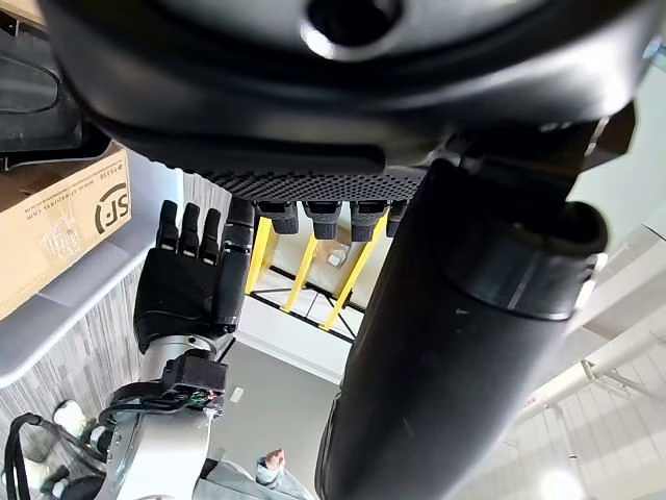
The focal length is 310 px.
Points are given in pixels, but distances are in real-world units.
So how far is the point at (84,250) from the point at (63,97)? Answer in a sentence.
The point at (63,97) lies at a distance from the point at (84,250) of about 21.9 cm.
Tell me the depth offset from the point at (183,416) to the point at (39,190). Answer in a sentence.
Behind the point at (183,416), at a greater camera distance, sits the point at (39,190), by 14.3 cm.
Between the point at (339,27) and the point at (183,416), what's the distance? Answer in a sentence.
The point at (339,27) and the point at (183,416) are 29.3 cm apart.
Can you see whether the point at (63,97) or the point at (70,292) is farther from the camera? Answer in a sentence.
Comparing the point at (70,292) and the point at (63,97), the more distant object is the point at (70,292).
